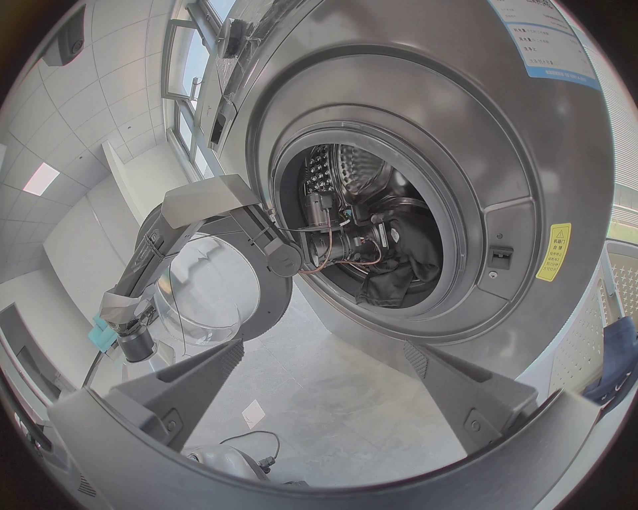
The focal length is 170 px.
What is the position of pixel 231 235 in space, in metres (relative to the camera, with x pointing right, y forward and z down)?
(-0.192, 0.350, -0.041)

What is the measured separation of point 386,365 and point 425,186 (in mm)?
549

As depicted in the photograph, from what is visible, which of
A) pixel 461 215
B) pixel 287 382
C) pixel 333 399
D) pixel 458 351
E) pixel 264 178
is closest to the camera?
pixel 461 215

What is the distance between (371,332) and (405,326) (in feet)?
0.408

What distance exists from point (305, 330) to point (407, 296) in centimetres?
57.2

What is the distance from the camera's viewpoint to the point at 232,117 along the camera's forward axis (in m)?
0.216

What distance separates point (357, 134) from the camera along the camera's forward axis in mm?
133

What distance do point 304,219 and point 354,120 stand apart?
0.858 feet

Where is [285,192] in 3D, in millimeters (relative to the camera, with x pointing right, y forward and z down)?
(-60, 292, -110)

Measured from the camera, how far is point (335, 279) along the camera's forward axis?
38.4cm

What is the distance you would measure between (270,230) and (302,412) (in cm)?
57.7

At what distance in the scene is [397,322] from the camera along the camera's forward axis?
0.941 feet

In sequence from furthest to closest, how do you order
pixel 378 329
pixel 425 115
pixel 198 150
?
1. pixel 198 150
2. pixel 378 329
3. pixel 425 115

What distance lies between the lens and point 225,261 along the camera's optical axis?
0.362 m

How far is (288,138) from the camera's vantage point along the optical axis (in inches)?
7.64

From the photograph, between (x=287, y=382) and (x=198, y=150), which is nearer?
(x=287, y=382)

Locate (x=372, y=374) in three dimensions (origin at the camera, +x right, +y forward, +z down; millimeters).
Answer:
(167, 462, 379)

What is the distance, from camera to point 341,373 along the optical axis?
50.7 centimetres

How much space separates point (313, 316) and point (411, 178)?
2.513ft

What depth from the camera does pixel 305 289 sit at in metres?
0.509

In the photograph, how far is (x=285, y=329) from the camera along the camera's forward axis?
0.793m

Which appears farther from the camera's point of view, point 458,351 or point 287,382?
point 287,382

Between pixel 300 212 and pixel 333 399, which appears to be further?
pixel 333 399
